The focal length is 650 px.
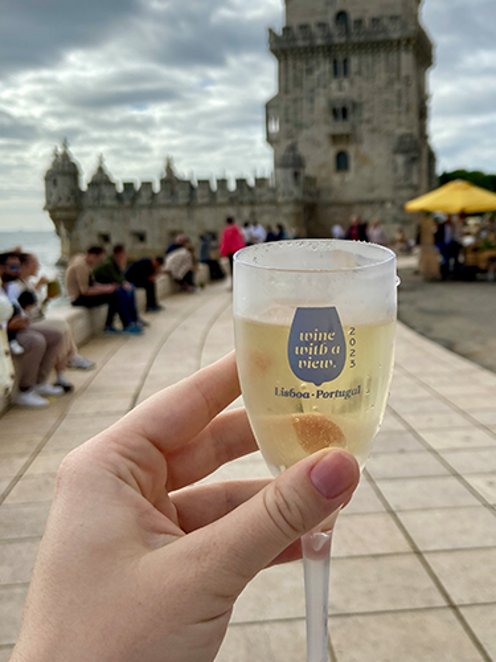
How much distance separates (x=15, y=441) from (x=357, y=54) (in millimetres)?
34444

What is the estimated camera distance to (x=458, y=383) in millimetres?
5874

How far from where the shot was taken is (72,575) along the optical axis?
1.09m

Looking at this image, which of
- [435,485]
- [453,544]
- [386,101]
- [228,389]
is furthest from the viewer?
[386,101]

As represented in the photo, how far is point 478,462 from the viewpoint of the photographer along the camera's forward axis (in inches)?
155

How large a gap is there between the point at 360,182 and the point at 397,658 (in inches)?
1363

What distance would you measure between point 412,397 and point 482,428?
92cm

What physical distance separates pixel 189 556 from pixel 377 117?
36.3 metres

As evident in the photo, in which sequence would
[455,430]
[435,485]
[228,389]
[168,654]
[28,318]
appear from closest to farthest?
[168,654] → [228,389] → [435,485] → [455,430] → [28,318]

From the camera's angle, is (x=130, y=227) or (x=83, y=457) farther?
(x=130, y=227)

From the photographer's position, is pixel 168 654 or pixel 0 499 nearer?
pixel 168 654

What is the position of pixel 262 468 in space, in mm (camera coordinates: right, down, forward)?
(99, 844, 4110)

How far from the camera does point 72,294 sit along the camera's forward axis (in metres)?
8.81

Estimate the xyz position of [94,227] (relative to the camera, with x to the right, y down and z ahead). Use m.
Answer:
(-8.28, -5.71, 35.95)

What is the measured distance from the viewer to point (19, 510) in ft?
12.1

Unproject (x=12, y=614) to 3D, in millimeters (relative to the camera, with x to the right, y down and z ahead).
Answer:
(-904, 1094, 2698)

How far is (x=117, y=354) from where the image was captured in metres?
7.79

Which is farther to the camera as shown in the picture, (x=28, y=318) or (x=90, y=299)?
(x=90, y=299)

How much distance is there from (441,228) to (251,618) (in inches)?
542

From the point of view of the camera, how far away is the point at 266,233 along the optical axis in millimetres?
22898

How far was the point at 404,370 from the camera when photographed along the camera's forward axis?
254 inches

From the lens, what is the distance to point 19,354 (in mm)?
5604

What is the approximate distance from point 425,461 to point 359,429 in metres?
3.06
